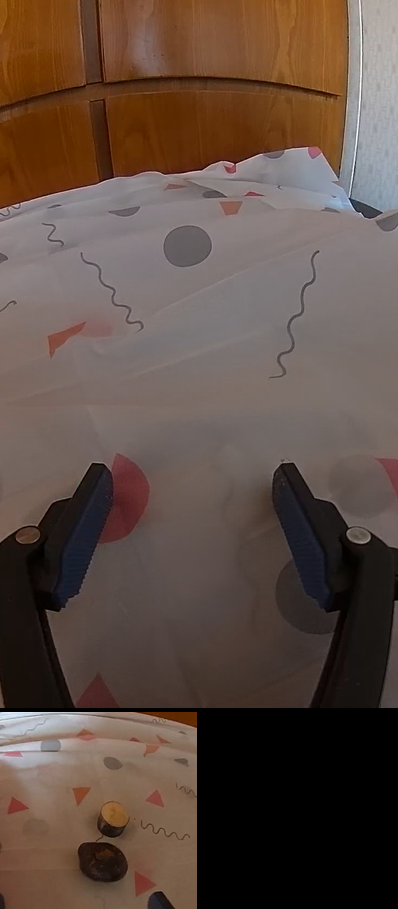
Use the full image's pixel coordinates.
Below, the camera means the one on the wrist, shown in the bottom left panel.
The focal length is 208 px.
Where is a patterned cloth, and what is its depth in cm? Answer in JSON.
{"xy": [179, 763], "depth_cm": 31.8}
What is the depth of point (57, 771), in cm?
27.5
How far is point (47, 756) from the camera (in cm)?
28.2
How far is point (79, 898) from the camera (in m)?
0.188
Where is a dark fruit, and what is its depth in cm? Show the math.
Position in the image: (102, 861)
Edges: (79, 862), (127, 862)
Apparent size = 127 − 79 = 48 px
True size ≈ 4.5 cm
Depth = focal length × true size ÷ apparent size = 208 × 4.5 ÷ 48 = 19.5 cm
